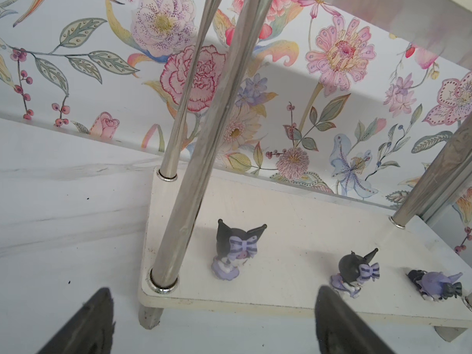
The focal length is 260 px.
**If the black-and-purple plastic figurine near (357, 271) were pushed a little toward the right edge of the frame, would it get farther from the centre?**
yes

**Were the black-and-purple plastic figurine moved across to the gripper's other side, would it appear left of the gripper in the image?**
yes

